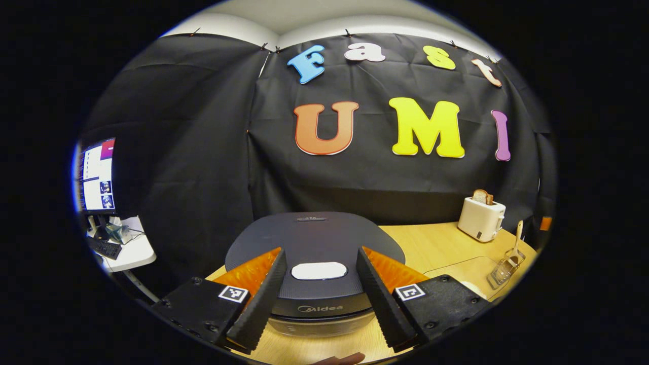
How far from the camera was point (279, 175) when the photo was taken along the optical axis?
0.729 meters

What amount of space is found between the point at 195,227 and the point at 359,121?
3.138 feet

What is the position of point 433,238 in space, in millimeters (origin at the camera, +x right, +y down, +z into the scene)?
(410, 231, 460)

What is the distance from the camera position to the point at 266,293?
0.250 ft

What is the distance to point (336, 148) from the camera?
656mm

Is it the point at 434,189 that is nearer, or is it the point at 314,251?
the point at 314,251

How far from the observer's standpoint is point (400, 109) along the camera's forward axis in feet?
1.783

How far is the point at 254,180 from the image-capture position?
76.9 centimetres

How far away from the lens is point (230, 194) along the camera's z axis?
719 millimetres

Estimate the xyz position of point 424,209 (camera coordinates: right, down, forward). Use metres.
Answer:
(0.429, 0.122, 0.578)

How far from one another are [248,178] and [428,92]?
0.999 meters

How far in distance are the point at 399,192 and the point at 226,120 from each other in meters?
0.903

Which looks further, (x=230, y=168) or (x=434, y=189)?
(x=230, y=168)

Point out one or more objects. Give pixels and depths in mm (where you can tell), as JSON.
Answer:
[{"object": "wooden spoon", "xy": [518, 238]}, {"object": "toaster", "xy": [481, 218]}, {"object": "chopstick holder", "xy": [504, 271]}, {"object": "pale button", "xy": [319, 270], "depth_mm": 130}, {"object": "rice cooker", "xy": [315, 248], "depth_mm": 170}, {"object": "monitor", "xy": [97, 176]}]

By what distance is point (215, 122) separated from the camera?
61.6 cm

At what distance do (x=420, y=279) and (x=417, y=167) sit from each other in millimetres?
590

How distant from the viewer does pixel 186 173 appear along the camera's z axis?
53.9 cm

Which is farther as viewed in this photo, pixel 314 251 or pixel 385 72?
pixel 385 72
